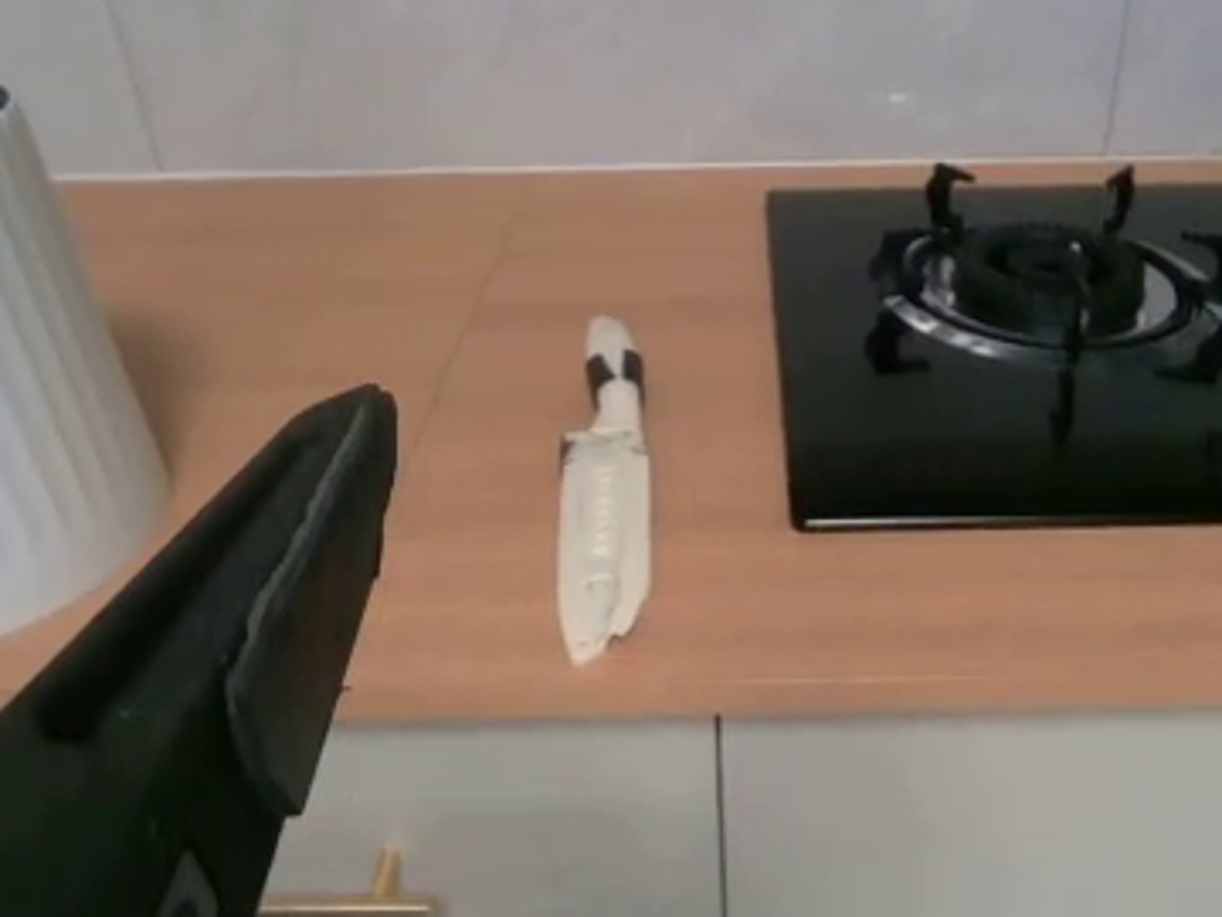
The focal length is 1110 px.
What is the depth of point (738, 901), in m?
0.58
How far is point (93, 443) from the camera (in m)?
0.48
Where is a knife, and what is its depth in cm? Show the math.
Pixel: (612, 494)
Edges: (561, 490), (650, 490)
Apparent size = 650 - 561 = 89 px
True size ~ 4.2 cm
Depth = focal length * true size / apparent size = 1110 * 4.2 / 89 = 52.4 cm
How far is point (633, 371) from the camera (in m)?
0.61
